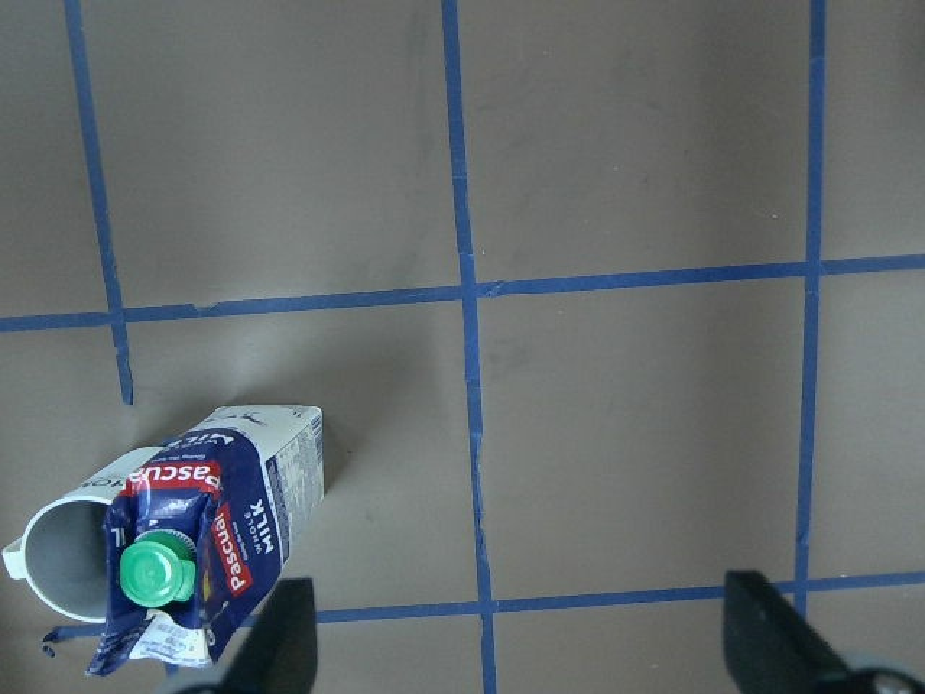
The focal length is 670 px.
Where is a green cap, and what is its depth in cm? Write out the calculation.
Pixel: (155, 564)
Edges: (120, 568), (195, 568)
Size in the image = 195 - 120 = 75 px
Real size ~ 3.2 cm
Depth = focal length * real size / size in the image = 670 * 3.2 / 75 = 28.6 cm
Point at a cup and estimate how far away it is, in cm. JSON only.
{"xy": [59, 555], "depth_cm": 41.9}
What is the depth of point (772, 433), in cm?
48.0
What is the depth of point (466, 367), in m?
0.47
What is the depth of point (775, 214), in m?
0.45
